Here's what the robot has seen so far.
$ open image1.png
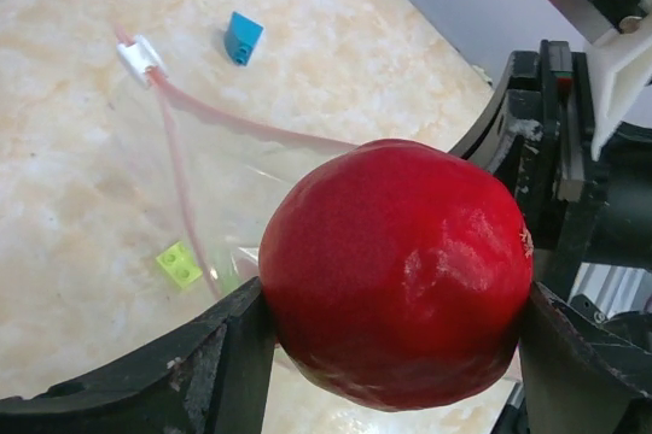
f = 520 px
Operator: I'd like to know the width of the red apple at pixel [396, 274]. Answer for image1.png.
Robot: Around 65mm, I'd say.
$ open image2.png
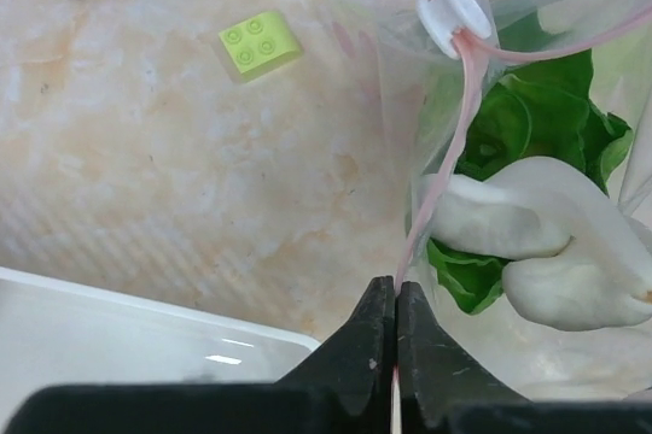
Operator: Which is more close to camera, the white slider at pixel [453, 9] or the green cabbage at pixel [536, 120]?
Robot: The white slider is the nearer one.
